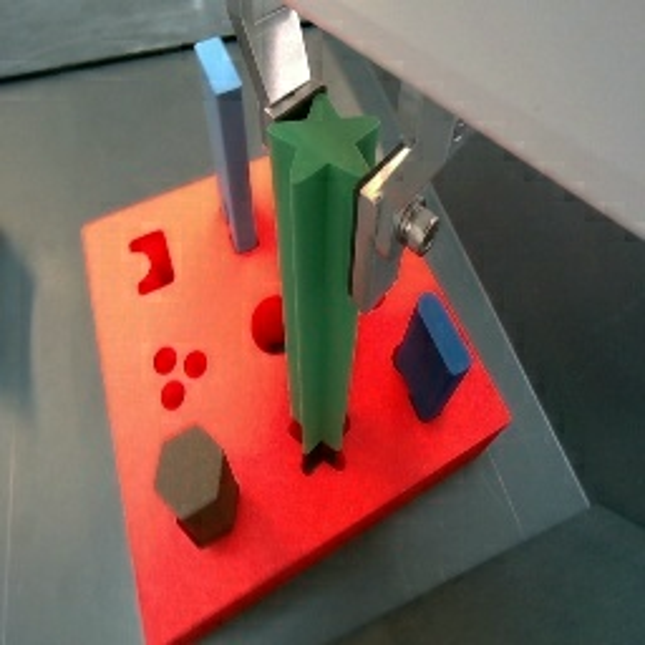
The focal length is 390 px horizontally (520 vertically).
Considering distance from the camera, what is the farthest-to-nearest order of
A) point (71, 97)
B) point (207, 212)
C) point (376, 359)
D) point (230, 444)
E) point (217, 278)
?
point (71, 97), point (207, 212), point (217, 278), point (376, 359), point (230, 444)

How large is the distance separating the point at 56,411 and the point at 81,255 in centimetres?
11.3

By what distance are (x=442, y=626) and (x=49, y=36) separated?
0.574 metres

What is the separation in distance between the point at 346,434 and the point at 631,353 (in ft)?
0.597

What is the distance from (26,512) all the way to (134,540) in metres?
0.110

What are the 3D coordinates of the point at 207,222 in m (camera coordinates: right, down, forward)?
(-0.083, -0.058, 0.304)

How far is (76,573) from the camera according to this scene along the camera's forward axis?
0.249m

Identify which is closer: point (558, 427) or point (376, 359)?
point (376, 359)

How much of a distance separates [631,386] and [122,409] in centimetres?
31.8

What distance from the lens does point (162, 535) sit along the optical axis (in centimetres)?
21.4

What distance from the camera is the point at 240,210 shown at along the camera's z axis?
26.7 cm

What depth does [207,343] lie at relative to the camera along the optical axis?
0.262m

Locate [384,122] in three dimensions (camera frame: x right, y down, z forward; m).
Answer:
(0.077, -0.167, 0.436)

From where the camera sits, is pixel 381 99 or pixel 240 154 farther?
pixel 381 99

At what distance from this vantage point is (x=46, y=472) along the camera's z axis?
27.4cm

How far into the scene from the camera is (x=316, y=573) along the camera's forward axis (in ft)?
0.836

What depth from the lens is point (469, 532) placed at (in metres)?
0.268

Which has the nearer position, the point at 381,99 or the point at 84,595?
the point at 84,595

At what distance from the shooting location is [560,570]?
9.26 inches

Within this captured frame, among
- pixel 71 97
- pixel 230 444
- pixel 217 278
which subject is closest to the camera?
pixel 230 444

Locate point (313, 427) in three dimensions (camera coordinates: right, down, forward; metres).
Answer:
(-0.001, 0.042, 0.211)

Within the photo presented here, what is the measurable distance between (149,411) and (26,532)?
11.1 centimetres

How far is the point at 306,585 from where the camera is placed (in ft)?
0.826
